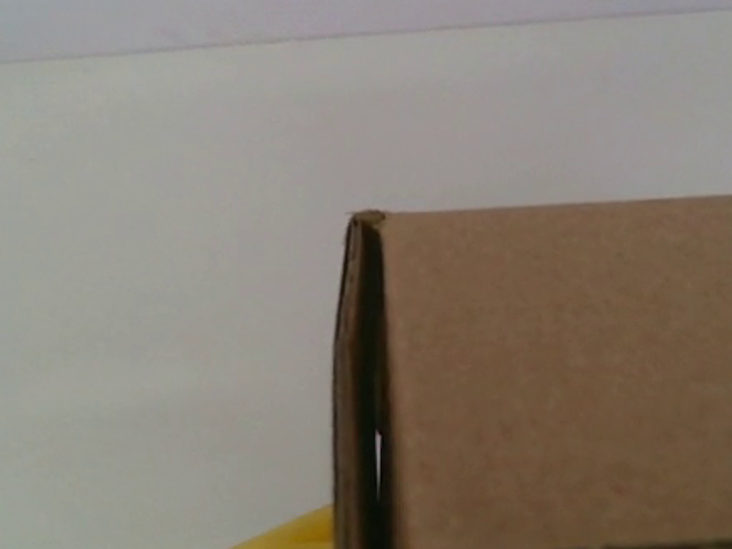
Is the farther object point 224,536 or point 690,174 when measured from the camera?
point 690,174

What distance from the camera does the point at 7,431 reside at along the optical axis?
0.321m

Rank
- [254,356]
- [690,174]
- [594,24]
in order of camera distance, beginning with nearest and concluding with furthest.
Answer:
[254,356]
[690,174]
[594,24]

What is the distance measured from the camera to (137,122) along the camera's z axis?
42.0 cm

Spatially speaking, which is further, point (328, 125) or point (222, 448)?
point (328, 125)

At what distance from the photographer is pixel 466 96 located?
44.0 cm

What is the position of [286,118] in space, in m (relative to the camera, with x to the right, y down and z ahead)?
(-0.051, -0.099, 0.425)

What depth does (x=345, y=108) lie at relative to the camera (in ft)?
1.414

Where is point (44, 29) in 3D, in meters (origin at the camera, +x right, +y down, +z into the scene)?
(-0.227, -0.173, 0.467)

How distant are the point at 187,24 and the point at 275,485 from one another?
1.081 ft

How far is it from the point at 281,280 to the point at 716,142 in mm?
294

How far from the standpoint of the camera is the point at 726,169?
1.368ft

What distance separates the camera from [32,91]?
16.92 inches

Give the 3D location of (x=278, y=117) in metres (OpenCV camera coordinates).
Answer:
(-0.056, -0.100, 0.426)

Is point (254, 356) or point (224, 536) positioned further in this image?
point (254, 356)

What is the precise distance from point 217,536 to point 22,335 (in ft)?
0.495

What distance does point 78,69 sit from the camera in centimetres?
44.0

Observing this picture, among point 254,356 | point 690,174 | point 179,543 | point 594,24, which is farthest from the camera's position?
point 594,24

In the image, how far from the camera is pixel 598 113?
0.436m

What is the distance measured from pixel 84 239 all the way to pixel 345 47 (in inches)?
8.52

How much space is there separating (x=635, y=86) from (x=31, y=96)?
1.313 ft

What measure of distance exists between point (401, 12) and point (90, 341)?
0.317 metres

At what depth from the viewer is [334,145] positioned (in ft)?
1.364
